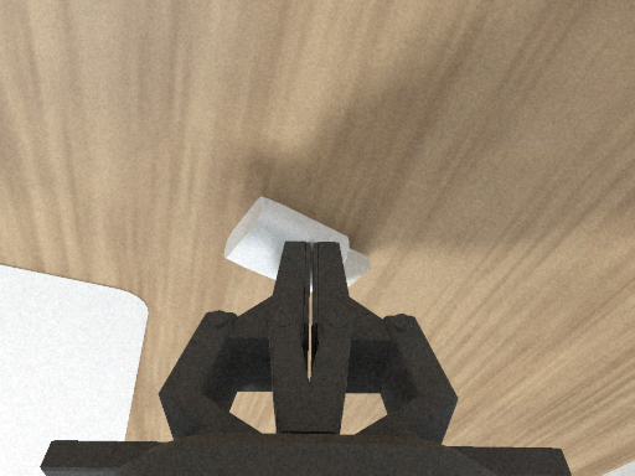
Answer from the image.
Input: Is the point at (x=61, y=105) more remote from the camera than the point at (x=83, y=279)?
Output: No.
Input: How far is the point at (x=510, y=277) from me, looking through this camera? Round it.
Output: Roughly 17 cm.
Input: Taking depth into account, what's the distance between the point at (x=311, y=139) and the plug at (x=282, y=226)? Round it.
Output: Roughly 3 cm.
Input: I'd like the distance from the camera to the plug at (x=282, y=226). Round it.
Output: Roughly 14 cm.
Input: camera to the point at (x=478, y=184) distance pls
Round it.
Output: Roughly 14 cm.
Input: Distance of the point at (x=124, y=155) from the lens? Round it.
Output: Roughly 13 cm.
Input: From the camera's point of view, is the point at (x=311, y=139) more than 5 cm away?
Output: Yes.
